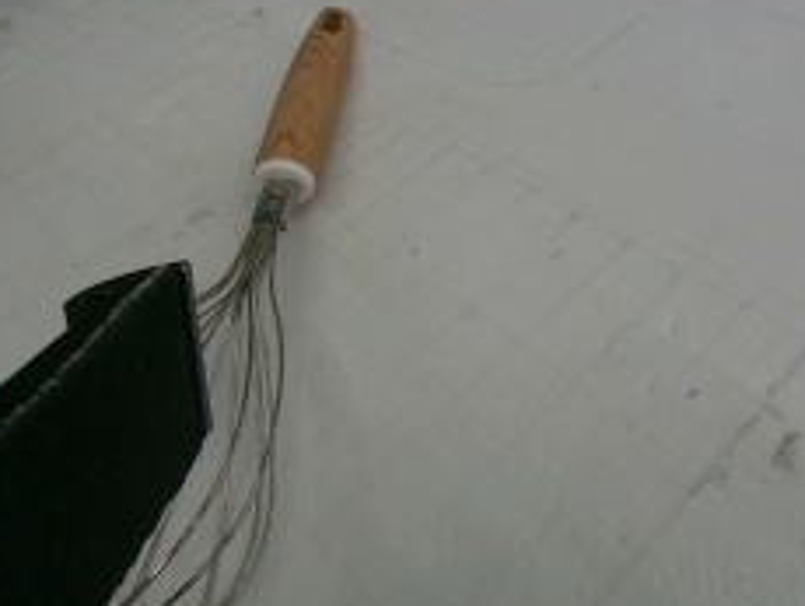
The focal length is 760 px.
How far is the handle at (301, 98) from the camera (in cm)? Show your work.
Physical size ≈ 2.1 cm
Endpoints: (282, 92), (338, 111)
Size in pixels = √((338 − 282)² + (111 − 92)²) = 59 px
Depth = focal length × physical size ÷ size in pixels = 760 × 2.1 ÷ 59 = 27.1 cm
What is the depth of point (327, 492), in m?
0.18
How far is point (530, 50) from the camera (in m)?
0.30
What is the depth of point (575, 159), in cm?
24.7
